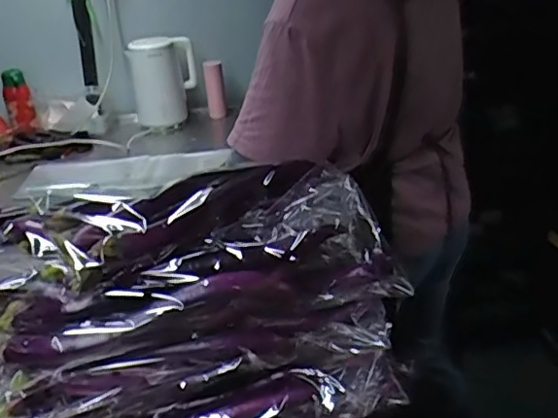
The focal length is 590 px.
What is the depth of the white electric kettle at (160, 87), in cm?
175.2
